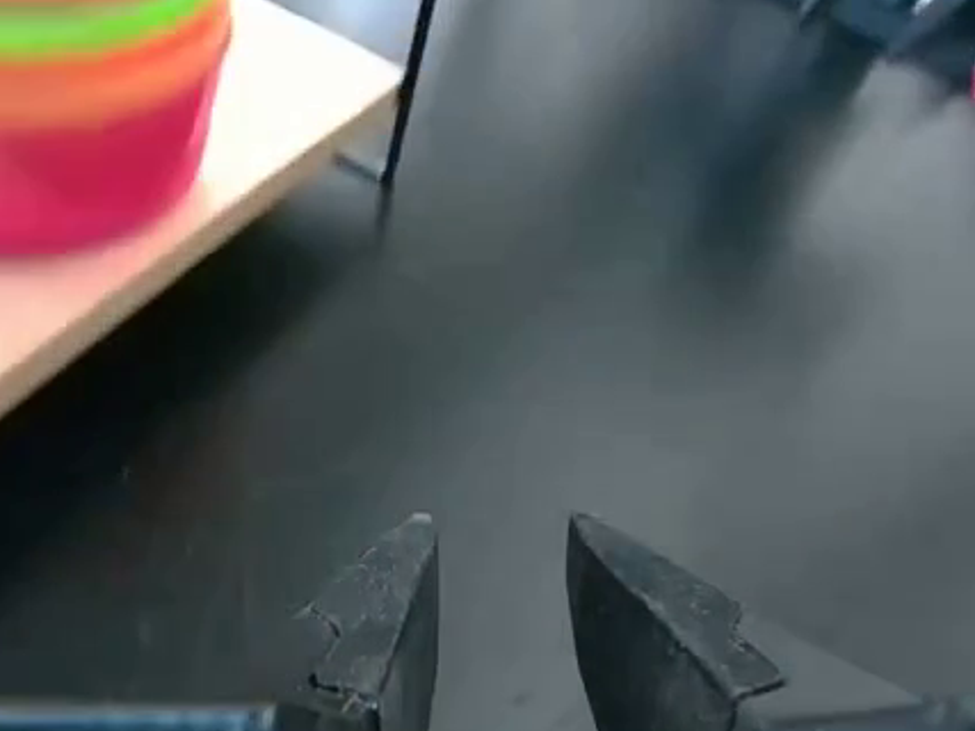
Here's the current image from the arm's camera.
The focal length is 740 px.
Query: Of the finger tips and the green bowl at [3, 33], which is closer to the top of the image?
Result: the green bowl at [3, 33]
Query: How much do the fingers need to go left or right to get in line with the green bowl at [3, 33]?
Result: left by 0.095 m
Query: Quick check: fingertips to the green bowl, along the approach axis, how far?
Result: 0.062 m
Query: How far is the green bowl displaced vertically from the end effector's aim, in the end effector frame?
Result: up by 0.077 m
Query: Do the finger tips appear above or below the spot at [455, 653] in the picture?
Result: above
